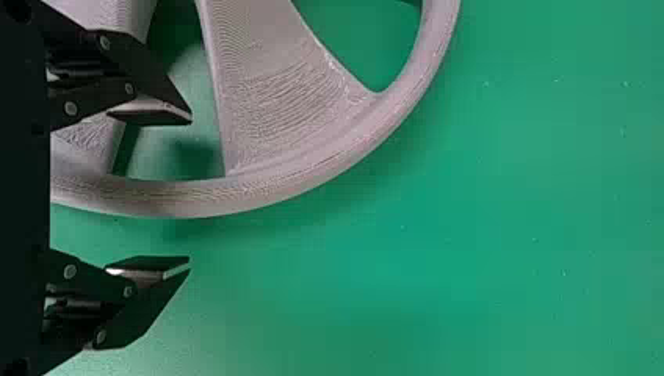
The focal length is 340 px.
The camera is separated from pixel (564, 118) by 10 inches.
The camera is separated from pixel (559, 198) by 10 inches.
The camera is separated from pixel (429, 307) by 9 inches.
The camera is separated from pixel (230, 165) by 7 inches.
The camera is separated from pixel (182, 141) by 8 inches.
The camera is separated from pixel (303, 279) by 8 inches.
